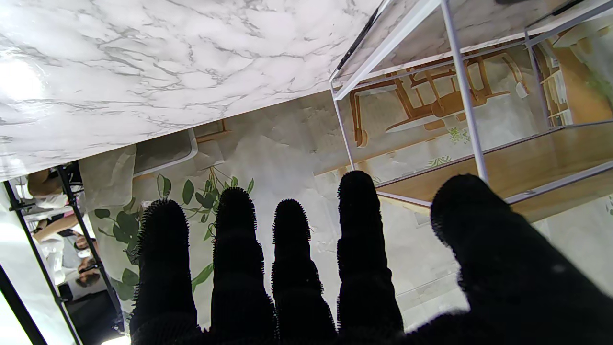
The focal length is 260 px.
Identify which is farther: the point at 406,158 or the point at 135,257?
the point at 406,158

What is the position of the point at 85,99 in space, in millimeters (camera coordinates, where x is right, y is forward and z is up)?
(-185, 223, 65)

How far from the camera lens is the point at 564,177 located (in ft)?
0.694

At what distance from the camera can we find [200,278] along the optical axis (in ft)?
2.100

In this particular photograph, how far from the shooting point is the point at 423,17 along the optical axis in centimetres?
18.1

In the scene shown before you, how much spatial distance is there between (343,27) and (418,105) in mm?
590

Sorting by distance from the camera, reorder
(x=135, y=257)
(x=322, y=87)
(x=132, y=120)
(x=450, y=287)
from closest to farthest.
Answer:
(x=132, y=120) → (x=322, y=87) → (x=135, y=257) → (x=450, y=287)

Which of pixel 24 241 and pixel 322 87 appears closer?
pixel 322 87

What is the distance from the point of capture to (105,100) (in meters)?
0.238

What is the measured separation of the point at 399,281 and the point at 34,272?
5.193 ft

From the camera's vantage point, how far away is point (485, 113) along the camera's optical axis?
76.7cm

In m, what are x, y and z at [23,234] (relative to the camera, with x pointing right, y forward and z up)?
(-1.328, 1.232, -0.281)

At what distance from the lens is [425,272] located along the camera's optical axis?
698 millimetres

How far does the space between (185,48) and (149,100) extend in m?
0.106

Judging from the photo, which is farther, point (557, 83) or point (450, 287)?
point (557, 83)

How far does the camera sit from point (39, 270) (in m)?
1.213

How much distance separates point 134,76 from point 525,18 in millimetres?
518

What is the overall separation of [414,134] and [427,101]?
0.108 meters

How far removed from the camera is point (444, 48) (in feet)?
1.357

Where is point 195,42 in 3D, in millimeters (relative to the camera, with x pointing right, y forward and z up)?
(-76, 189, 96)

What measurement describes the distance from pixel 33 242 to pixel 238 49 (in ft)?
5.537

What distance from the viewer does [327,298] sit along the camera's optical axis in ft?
2.192

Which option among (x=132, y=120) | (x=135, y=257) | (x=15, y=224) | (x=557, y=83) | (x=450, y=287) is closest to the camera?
(x=132, y=120)
